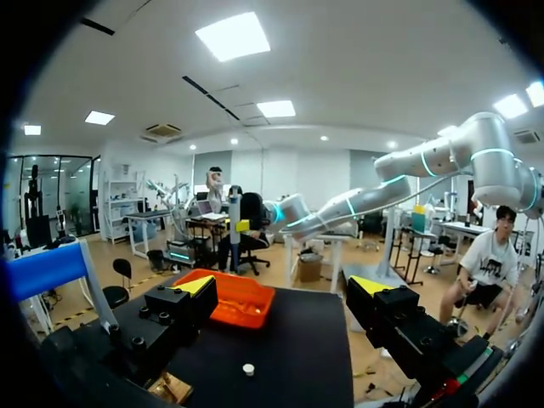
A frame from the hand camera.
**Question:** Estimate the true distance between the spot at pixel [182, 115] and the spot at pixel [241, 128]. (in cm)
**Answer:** 140cm.

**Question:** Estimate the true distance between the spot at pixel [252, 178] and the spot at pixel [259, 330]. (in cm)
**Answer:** 536cm.

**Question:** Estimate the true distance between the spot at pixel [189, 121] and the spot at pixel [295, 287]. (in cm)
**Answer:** 360cm.

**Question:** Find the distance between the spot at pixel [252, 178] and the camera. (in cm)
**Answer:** 553cm.

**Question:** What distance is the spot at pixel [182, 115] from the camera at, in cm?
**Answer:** 268cm.

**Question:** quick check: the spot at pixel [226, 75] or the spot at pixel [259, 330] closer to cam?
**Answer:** The spot at pixel [259, 330].

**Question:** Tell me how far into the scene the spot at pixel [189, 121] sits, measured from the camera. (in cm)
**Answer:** 302cm.

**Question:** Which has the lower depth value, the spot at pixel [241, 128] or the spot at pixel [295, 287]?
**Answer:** The spot at pixel [295, 287].

